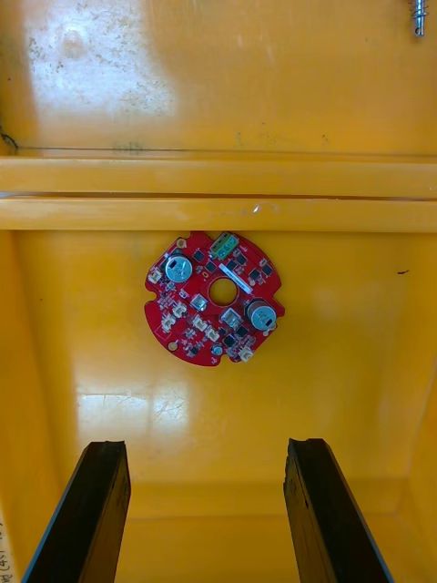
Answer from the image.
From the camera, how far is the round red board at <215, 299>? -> About 24.2 centimetres from the camera.
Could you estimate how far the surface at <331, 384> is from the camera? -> That's 27.3 centimetres.
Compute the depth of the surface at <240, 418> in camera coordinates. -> The depth is 28.1 centimetres.
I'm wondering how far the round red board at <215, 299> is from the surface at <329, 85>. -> Around 14.6 centimetres.
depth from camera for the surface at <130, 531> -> Close to 30.3 centimetres.
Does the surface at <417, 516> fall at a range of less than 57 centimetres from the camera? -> yes
